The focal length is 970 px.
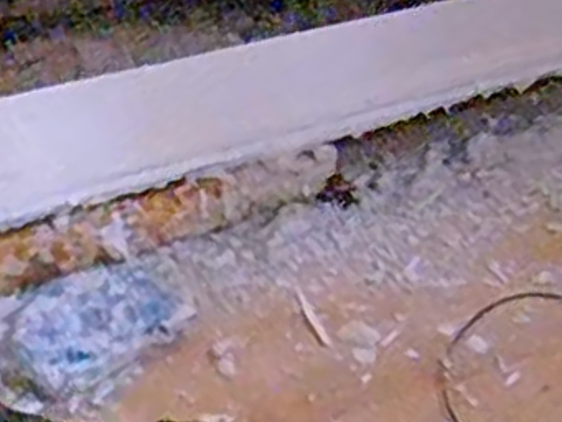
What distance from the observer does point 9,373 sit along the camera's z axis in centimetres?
53.2

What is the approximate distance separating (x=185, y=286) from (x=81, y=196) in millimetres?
80

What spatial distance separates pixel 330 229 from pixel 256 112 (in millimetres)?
96

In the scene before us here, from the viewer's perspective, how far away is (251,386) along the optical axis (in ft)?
1.718

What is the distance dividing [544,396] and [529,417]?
2.0 cm

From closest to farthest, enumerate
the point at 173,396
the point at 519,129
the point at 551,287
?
the point at 173,396 < the point at 551,287 < the point at 519,129

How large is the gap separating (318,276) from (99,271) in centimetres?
13.0

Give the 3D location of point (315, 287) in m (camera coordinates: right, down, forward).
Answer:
(0.021, 0.046, 0.592)

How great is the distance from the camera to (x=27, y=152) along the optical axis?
0.585 meters

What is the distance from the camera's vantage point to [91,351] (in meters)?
0.524

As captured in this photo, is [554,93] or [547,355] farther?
[554,93]

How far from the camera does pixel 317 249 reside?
2.036 ft

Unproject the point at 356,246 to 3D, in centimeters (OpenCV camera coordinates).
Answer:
(4.9, 2.2, 62.6)

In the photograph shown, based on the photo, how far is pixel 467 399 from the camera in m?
0.519

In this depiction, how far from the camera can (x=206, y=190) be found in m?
0.605

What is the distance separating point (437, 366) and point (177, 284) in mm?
158

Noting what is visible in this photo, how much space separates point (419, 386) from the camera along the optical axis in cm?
52.6

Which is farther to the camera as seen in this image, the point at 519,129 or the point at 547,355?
the point at 519,129

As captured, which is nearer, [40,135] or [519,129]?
[40,135]

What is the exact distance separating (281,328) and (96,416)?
11.1 centimetres

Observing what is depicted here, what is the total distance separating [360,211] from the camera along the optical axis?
25.74 inches

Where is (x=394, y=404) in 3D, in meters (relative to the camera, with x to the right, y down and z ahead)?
(0.060, 0.100, 0.517)

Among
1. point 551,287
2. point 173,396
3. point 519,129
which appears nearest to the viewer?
point 173,396
